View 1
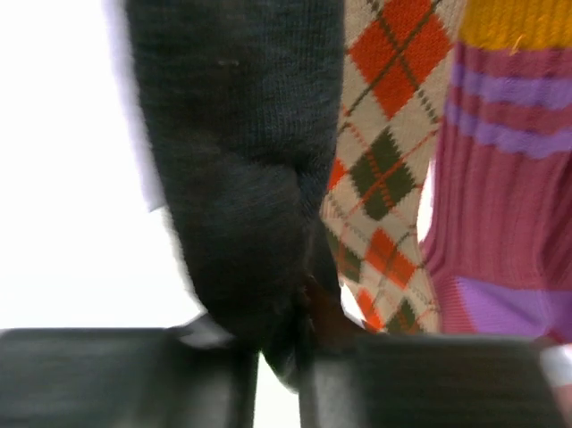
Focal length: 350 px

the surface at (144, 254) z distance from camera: 57 cm
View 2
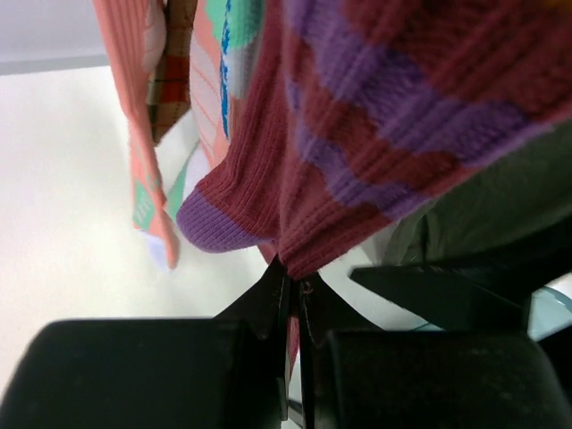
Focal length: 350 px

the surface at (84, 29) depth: 44 cm
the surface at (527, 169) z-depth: 31 cm
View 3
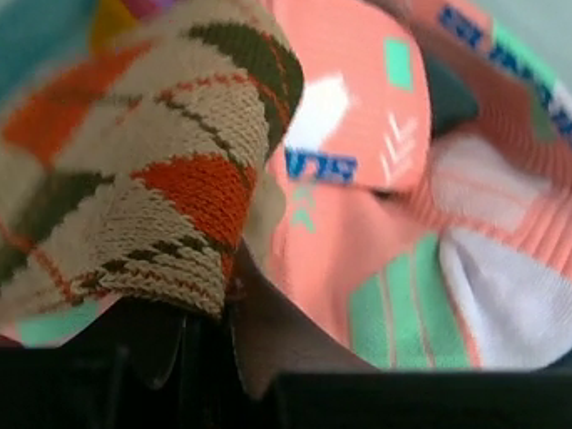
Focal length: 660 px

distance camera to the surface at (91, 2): 26 cm
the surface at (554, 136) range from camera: 27 cm
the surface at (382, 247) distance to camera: 25 cm
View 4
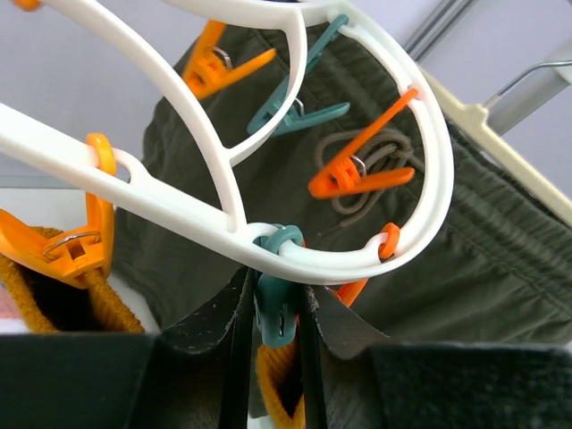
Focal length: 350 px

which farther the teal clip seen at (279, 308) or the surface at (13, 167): The surface at (13, 167)
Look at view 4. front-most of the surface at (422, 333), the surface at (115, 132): The surface at (422, 333)
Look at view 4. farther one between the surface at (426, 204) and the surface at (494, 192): The surface at (494, 192)
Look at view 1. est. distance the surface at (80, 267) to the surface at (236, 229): 59 cm
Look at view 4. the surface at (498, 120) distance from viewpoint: 24 cm
